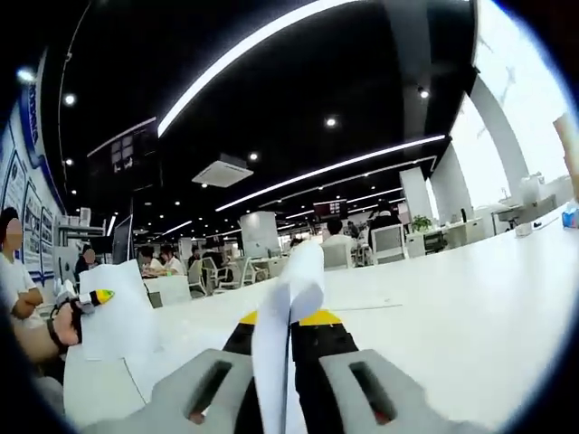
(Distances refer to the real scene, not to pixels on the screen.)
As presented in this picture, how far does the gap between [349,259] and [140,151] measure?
2279 mm

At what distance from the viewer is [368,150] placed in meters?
3.891

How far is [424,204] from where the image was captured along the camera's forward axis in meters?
4.519

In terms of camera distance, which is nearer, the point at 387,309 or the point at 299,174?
the point at 387,309

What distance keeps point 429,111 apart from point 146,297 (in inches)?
162.98

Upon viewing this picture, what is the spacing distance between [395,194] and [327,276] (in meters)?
5.790

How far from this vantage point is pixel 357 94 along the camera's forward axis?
2197 millimetres

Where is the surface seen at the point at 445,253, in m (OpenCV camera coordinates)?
(0.740, 0.162, 0.672)

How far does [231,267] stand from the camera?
441.1 cm

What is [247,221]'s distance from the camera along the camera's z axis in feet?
17.285

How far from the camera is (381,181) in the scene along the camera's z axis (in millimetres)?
5599

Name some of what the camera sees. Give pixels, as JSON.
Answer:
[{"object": "white table", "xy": [470, 307]}]

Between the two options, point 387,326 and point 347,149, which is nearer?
point 387,326

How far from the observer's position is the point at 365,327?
0.286 m

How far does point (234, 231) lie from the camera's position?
525.7 cm

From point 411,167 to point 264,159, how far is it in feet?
14.164

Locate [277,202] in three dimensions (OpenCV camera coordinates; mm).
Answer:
(-354, -496, 5416)

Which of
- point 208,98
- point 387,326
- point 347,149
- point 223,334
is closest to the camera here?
point 387,326
